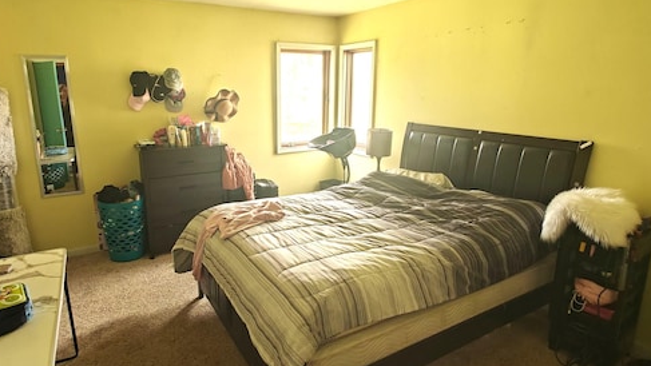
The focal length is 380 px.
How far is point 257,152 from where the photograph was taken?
14.2 feet

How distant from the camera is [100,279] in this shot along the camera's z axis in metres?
3.02

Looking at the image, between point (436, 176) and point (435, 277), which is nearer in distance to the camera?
point (435, 277)

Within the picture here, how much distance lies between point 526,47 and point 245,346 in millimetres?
2759

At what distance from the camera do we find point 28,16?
2934 millimetres

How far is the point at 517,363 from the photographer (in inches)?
89.8

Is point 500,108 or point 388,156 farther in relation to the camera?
point 388,156

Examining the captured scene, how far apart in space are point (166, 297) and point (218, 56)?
2.42m

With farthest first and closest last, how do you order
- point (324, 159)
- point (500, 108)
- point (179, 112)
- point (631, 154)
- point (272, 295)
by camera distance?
point (324, 159) → point (179, 112) → point (500, 108) → point (631, 154) → point (272, 295)

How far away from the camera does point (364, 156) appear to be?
4.45 m

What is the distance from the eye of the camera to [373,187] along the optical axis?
3250 millimetres

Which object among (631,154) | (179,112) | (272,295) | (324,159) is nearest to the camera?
(272,295)

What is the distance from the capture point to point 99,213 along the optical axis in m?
3.32

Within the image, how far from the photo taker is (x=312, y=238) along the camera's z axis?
2214 millimetres

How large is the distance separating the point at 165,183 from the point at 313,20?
2507mm

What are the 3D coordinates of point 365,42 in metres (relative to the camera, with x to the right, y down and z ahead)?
(0.43, -1.56, 4.17)

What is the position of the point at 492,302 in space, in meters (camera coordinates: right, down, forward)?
(0.97, 0.70, 2.31)

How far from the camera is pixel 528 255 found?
7.94 feet

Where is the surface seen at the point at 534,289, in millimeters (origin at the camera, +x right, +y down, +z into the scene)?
(1335, 681, 2564)

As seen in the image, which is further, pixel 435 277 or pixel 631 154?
pixel 631 154

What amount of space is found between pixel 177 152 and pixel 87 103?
92 centimetres

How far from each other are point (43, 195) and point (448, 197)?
3466 mm

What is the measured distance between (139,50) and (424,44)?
2.66 m
